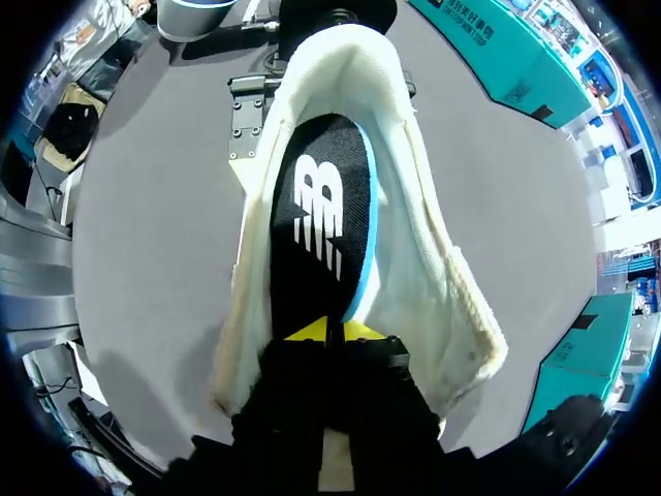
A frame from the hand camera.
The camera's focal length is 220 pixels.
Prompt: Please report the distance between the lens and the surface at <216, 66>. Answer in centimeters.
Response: It's roughly 17.7 centimeters from the lens.

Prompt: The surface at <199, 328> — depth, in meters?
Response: Somewhere near 0.139 meters.

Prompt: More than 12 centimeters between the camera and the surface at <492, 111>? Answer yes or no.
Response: yes

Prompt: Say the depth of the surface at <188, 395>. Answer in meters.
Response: It's about 0.125 meters away.

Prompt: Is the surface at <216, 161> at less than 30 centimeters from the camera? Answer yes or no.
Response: yes

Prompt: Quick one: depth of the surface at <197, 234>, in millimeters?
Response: Roughly 150 millimeters from the viewpoint.

